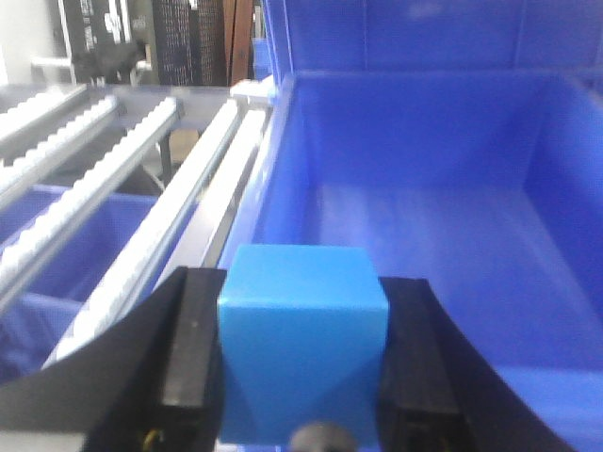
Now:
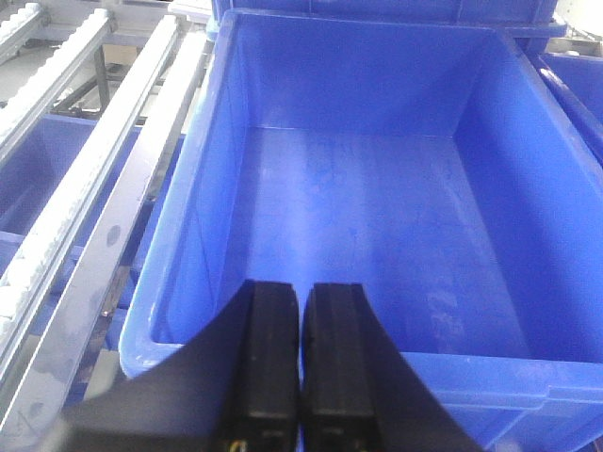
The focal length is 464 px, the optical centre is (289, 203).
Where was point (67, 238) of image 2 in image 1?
[131, 295]
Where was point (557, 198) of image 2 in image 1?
out of view
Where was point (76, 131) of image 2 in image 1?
[140, 208]
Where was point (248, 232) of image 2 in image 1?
hidden
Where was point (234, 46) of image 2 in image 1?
[294, 103]
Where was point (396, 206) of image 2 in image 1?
[469, 256]
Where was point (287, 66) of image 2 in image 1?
[345, 123]
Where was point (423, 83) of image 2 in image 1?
[486, 132]
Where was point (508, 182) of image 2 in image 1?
[594, 221]
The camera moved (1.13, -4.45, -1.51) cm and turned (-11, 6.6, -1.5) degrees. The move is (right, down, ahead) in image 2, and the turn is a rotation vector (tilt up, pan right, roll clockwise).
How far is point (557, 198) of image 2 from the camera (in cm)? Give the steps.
Match in image 1: out of view, so can't triangulate
Depth: about 42.1 cm
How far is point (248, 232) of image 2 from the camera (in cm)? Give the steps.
Match in image 1: hidden, so can't triangulate
Depth: about 53.7 cm
